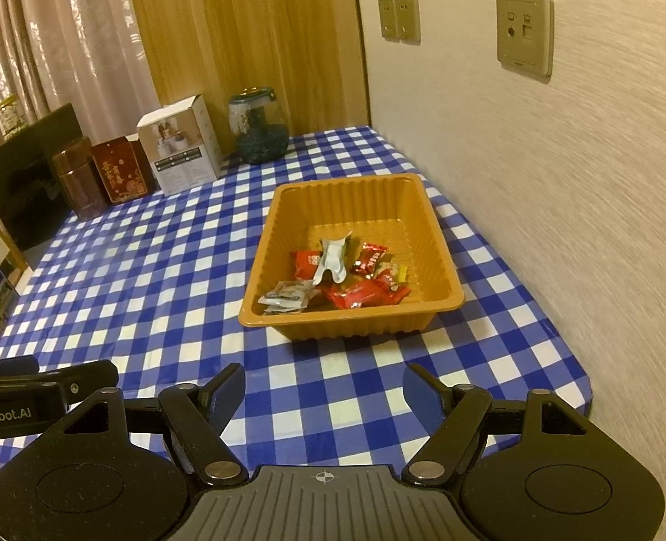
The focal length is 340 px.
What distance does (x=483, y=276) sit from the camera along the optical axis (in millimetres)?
406

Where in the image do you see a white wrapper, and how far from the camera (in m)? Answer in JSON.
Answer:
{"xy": [331, 262], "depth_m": 0.423}

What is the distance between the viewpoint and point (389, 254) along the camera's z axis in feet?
1.514

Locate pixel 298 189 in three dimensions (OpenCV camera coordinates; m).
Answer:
(-0.051, -0.120, 0.505)

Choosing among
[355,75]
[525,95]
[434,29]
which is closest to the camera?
[525,95]

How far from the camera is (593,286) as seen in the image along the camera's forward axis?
0.264m

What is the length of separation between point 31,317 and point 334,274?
22.17 inches

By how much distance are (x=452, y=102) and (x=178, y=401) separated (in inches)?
20.03

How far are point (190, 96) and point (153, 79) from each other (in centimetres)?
10.7

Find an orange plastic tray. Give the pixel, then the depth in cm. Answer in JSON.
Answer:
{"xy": [353, 198], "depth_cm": 50.8}

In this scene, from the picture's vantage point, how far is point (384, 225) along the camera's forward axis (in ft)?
1.674

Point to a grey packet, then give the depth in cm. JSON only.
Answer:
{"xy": [287, 296], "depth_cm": 32.6}

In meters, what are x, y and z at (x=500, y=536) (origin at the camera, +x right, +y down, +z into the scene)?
(0.026, 0.040, 0.036)

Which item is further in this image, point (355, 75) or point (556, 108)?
point (355, 75)

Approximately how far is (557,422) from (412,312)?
9.07 inches

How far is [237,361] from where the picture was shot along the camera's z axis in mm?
360

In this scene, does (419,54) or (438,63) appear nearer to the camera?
(438,63)

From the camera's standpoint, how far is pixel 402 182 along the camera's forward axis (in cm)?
49.2

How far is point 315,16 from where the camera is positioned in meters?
0.647

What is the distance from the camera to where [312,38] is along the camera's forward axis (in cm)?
68.2
